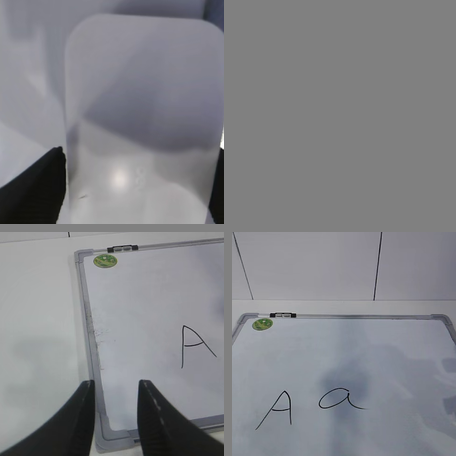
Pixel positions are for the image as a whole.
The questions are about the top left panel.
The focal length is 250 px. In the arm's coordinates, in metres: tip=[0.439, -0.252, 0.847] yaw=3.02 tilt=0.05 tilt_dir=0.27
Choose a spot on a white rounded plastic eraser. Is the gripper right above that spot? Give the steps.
White rounded plastic eraser: at (145, 124)
Where the gripper would land: (133, 162)
Error right in the picture ≈ 0.005 m
Error up in the picture ≈ 0.028 m
Picture right, in the arm's axes = (cos(yaw), sin(yaw)) = (cos(3.02), sin(3.02)) = (-0.993, 0.121)
Picture up, in the arm's axes = (-sin(yaw), cos(yaw)) = (-0.121, -0.993)
Move = error right × picture right + error up × picture up = 0.005 × (-0.993, 0.121) + 0.028 × (-0.121, -0.993) = (-0.008, -0.027) m
Target = tip + move = (0.439, -0.252) + (-0.008, -0.027) = (0.431, -0.279) m
Distance to move = √((-0.008)² + (-0.027)²) = 0.028 m
Lined up (within 0.02 m)? 0.028 ≥ 0.02, so no
